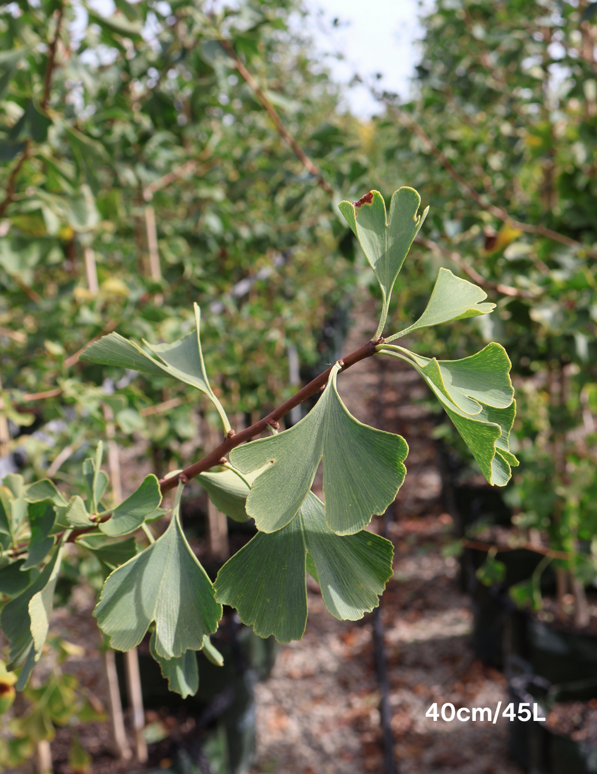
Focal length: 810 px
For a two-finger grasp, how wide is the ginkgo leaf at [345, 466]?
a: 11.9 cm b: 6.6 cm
b

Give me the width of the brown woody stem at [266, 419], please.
0.5 cm

